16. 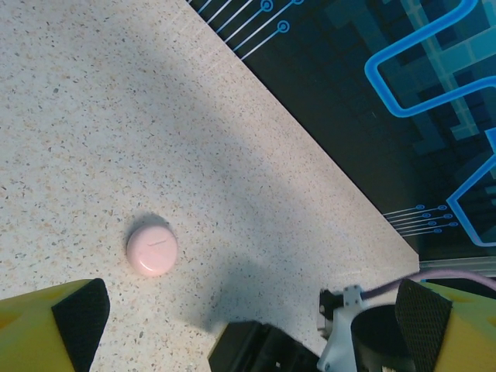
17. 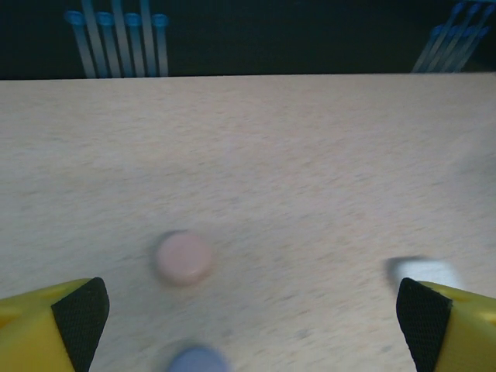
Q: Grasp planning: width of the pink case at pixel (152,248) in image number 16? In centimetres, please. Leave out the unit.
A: 4.6
